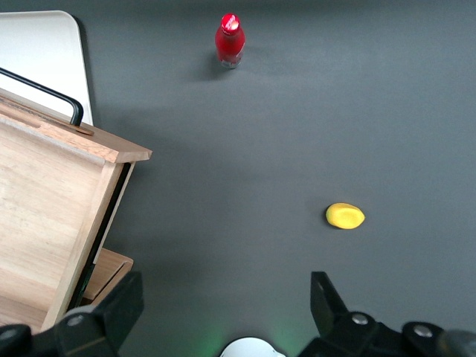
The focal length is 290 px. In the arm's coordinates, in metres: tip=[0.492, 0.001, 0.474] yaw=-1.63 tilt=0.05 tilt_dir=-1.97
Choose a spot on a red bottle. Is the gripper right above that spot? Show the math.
Red bottle: pixel (230, 39)
Going straight down, the gripper lands at: (226, 170)
Offset right in the image ≈ 0.013 m
Offset up in the image ≈ 0.230 m
Image right, in the arm's axes = (cos(yaw), sin(yaw)) = (cos(-1.63), sin(-1.63)) = (-0.059, -0.998)
Image up, in the arm's axes = (-sin(yaw), cos(yaw)) = (0.998, -0.059)
Move = offset right × image right + offset up × image up = 0.013 × (-0.059, -0.998) + 0.230 × (0.998, -0.059) = (0.229, -0.027) m
Goal = tip + move = (0.492, 0.001) + (0.229, -0.027) = (0.721, -0.026) m
Distance to move = √(0.229² + (-0.027)²) = 0.231 m
Lined up (within 0.02 m)? 0.231 ≥ 0.02, so no
